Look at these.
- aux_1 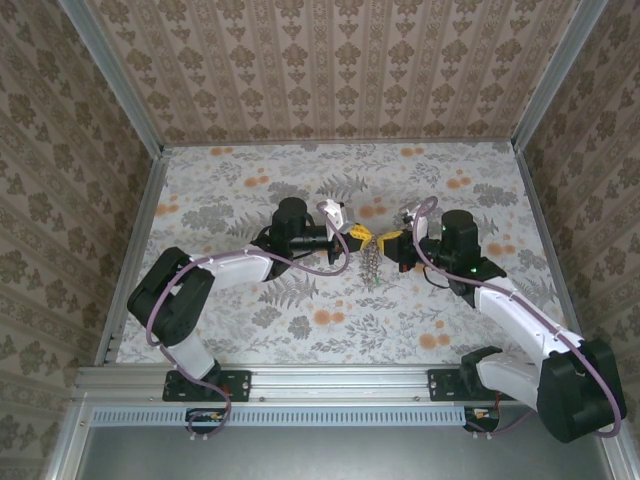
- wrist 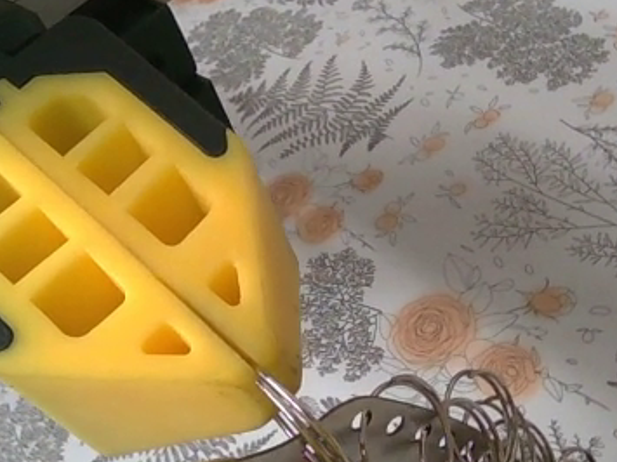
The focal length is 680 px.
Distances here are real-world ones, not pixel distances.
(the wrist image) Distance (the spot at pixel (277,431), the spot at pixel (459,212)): 14.7 cm
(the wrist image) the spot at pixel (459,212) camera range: 36.1 cm
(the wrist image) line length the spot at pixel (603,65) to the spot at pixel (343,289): 20.0 cm
